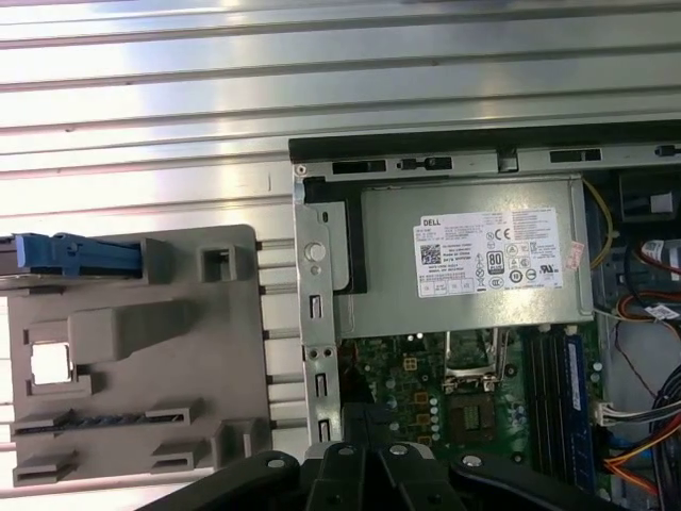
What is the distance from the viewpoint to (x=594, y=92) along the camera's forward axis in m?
0.386

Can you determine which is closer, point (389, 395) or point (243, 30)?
point (389, 395)

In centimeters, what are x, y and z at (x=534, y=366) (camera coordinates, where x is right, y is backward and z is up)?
(16.8, -35.8, -9.0)

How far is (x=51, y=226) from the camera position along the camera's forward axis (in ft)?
1.231

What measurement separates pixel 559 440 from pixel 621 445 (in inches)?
1.77

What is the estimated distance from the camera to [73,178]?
1.238 ft

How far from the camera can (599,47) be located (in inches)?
15.26

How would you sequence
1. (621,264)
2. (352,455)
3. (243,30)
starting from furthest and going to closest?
(243,30) → (621,264) → (352,455)

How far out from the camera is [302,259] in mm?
206

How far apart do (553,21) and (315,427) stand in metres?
0.414

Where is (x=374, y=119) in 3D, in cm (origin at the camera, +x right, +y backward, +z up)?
(3.2, -38.4, 12.9)

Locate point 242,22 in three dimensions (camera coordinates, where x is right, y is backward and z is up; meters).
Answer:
(-0.089, -0.385, 0.220)

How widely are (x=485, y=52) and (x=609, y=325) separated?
272mm

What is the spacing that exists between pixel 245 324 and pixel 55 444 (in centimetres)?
19.2

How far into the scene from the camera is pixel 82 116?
0.379m

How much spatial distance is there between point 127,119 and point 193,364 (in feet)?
0.750

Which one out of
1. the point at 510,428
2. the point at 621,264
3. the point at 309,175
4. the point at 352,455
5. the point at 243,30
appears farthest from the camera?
the point at 243,30

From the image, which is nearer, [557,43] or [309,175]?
[309,175]

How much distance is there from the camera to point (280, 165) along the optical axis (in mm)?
381

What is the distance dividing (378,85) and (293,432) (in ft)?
1.056

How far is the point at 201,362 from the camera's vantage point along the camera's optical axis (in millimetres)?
367

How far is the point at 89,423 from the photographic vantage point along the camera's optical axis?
34.9 cm
